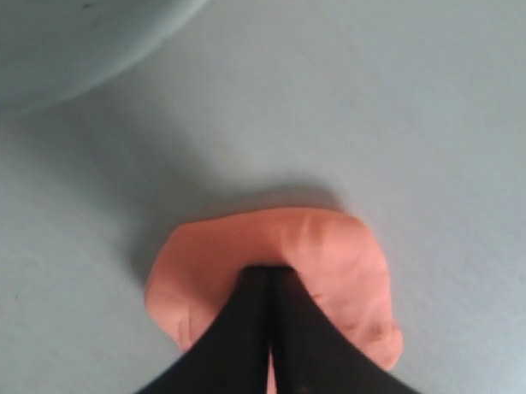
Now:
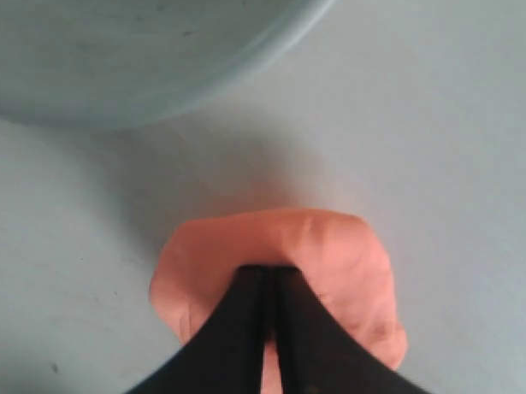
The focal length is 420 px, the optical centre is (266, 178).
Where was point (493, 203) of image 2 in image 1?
[486, 209]
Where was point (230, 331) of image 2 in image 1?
on the gripper
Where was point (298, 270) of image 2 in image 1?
moved
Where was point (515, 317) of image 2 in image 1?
[497, 349]
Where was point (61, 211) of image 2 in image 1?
out of view
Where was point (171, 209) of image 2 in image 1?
[57, 197]
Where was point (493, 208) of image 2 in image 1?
[487, 215]
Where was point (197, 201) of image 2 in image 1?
[93, 187]
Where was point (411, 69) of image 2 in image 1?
[395, 17]
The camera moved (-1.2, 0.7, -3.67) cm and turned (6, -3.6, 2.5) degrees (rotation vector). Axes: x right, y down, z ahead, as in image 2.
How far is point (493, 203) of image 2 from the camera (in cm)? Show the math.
Same point in image 1: (486, 209)
Lens distortion: small
Corrected for the turn = (486, 209) rotated by (-6, 3.6, -2.5) degrees = (526, 245)
Shift in y = 245 - 203 = 42 px
Pixels from centre = 245 - 178 = 67 px
Depth = (focal length × move down - pixels from centre × move ahead) / shift = (420 × 0.7 - 67 × (-3.67)) / 42 = (294 - (-245.89)) / 42 = 539.89 / 42 = 12.9 cm
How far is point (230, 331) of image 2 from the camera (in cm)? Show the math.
Same point in image 1: it moves with the camera, so can't triangulate
Estimated depth ≈ 8.2 cm
